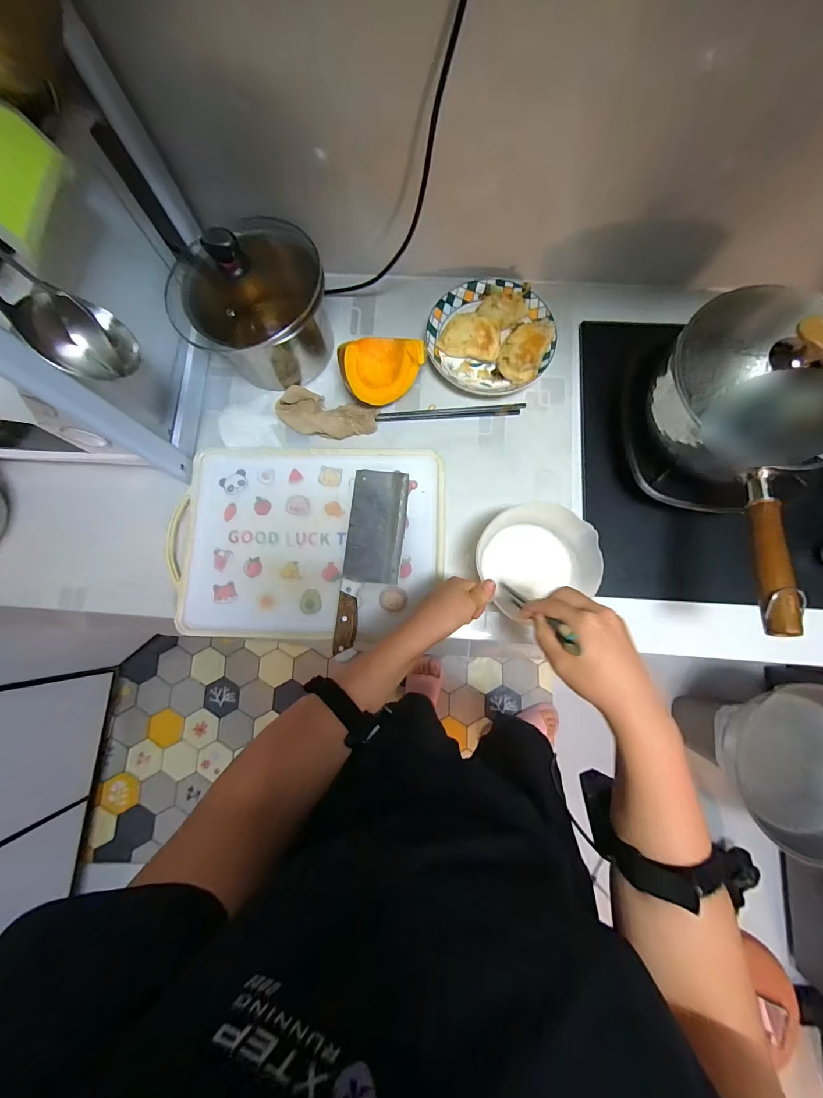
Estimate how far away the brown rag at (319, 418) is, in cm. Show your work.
Edges: (276, 402), (373, 433)
Actual size: about 15.9 cm
Apparent size = sqrt((373 - 276)^2 + (433 - 402)^2) = 102 px
Focal length: about 390 px
Depth = focal length * actual size / apparent size = 390 * 15.9 / 102 = 60.8 cm
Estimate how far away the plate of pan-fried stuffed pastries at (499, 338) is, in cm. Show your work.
Edges: (425, 338), (556, 338)
Actual size: about 20.8 cm
Apparent size = 556 - 425 = 131 px
Depth = focal length * actual size / apparent size = 390 * 20.8 / 131 = 61.9 cm
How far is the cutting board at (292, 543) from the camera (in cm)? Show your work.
Edges: (166, 546), (444, 546)
Actual size: about 41.0 cm
Apparent size = 444 - 166 = 278 px
Depth = focal length * actual size / apparent size = 390 * 41.0 / 278 = 57.5 cm
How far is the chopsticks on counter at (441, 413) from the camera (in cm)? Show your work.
Edges: (375, 418), (524, 409)
Actual size: about 23.6 cm
Apparent size = sqrt((524 - 375)^2 + (418 - 409)^2) = 149 px
Depth = focal length * actual size / apparent size = 390 * 23.6 / 149 = 61.8 cm
